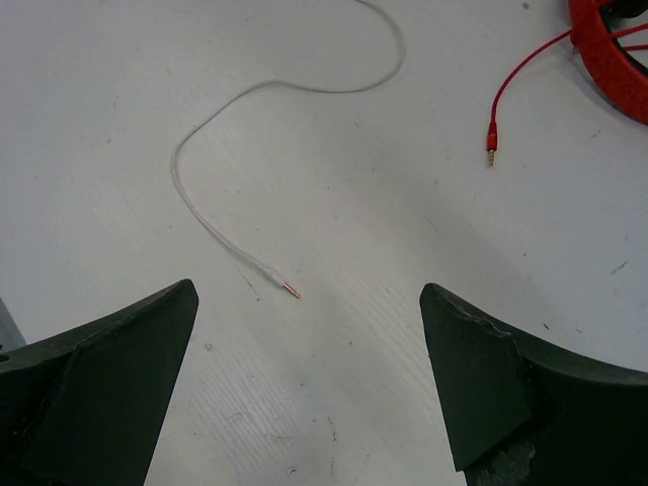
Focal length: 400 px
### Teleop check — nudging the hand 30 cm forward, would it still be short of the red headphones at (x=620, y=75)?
Nope

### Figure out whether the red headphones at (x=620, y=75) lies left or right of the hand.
Right

